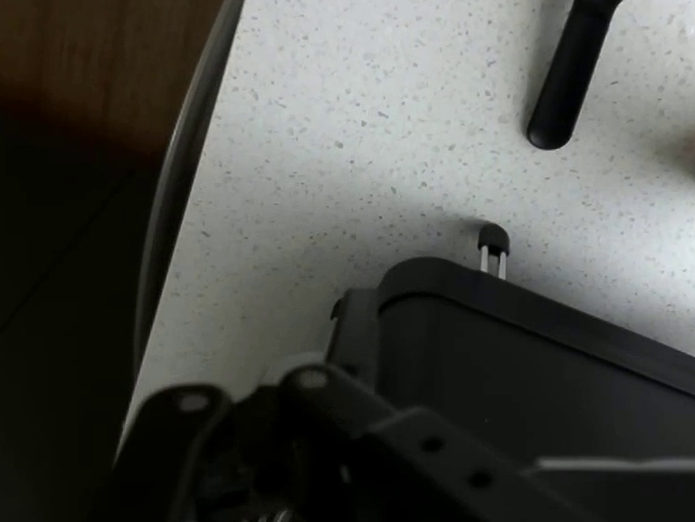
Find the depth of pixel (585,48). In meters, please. The depth is 0.308 meters.
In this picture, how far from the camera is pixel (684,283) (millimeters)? The camera is 404 millimeters from pixel (684,283).
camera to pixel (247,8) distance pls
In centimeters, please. 34.7 centimeters from the camera.
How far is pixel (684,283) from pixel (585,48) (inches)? Around 7.2 inches.
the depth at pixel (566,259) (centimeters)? Roughly 40.8 centimeters.
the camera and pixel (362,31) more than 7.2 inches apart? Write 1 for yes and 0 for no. 1
